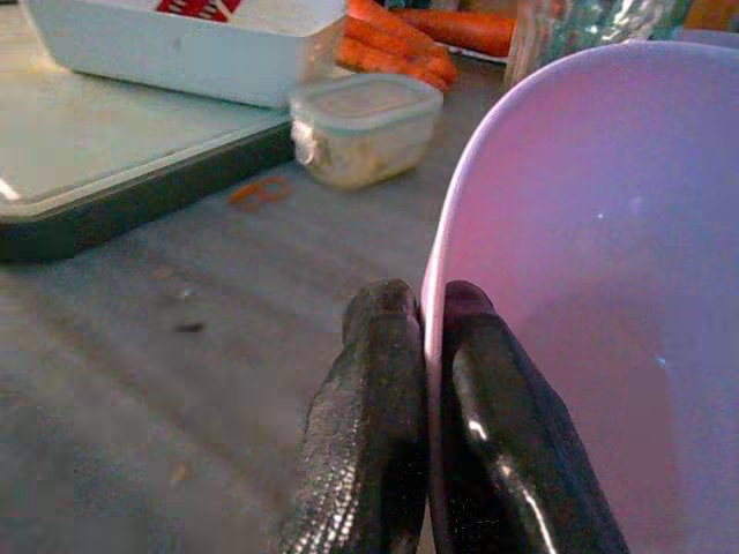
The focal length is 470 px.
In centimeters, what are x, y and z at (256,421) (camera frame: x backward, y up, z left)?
(-16.5, -5.3, 3.9)

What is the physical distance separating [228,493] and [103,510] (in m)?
0.036

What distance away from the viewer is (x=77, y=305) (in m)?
0.199

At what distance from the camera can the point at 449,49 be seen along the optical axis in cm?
52.2

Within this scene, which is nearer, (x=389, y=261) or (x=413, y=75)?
(x=389, y=261)

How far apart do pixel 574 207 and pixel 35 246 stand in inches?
8.77

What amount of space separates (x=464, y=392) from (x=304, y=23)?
30.8 centimetres

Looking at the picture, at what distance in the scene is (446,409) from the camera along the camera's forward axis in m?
0.066

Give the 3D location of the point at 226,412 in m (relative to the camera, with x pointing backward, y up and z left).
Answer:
(-0.167, -0.050, 0.050)

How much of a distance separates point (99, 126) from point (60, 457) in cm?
20.3

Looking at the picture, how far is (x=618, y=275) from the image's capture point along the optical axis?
142 millimetres

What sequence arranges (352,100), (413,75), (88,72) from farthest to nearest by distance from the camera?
1. (413,75)
2. (88,72)
3. (352,100)

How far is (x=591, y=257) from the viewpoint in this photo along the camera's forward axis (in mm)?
140

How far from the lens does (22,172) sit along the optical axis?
233mm

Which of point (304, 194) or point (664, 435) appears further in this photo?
point (304, 194)

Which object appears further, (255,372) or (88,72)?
(88,72)

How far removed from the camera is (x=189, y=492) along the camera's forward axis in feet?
0.476

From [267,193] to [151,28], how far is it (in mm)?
126

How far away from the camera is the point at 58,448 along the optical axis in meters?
0.153

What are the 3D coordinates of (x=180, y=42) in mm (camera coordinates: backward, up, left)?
(-286, 142, 115)

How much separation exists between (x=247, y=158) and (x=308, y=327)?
0.129m

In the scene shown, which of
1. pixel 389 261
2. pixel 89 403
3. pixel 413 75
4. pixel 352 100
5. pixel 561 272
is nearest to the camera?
pixel 561 272

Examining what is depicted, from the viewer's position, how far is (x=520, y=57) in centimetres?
28.3
